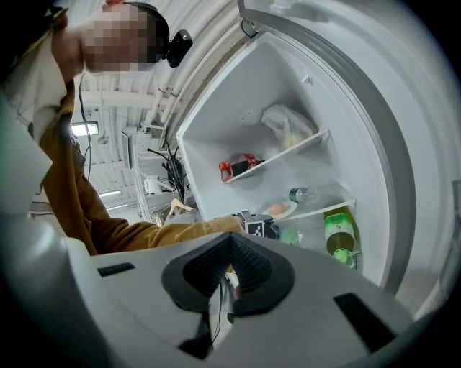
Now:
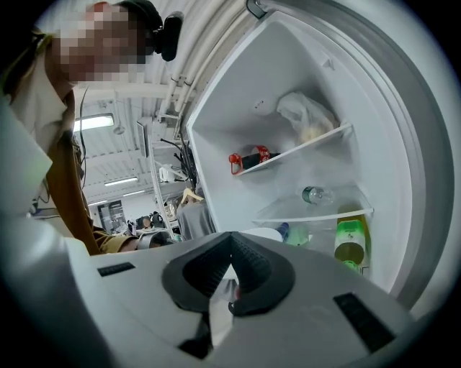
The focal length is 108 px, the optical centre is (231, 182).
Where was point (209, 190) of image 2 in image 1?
[202, 198]
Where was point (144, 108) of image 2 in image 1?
[129, 117]
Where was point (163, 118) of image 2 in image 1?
[148, 129]
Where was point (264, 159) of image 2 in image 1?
[251, 166]
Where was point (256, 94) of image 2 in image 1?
[243, 106]
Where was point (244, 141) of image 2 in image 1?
[231, 150]
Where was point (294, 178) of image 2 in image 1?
[279, 183]
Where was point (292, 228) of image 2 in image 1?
[282, 229]
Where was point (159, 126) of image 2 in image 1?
[144, 137]
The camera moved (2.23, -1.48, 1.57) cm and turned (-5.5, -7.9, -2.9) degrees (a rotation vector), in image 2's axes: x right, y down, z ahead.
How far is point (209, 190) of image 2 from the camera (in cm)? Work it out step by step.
Same point in image 1: (202, 198)
Lens distortion: small
Without the rotation = (202, 198) rotated by (5.5, 7.9, 2.9) degrees = (217, 186)
Shift in x = 217 - 209 = 8 px, too small to triangulate
Depth by eye ≈ 37.3 cm
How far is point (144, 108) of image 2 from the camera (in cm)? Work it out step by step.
Same point in image 1: (129, 117)
Lens distortion: too large to triangulate
Depth by eye ≈ 130.1 cm
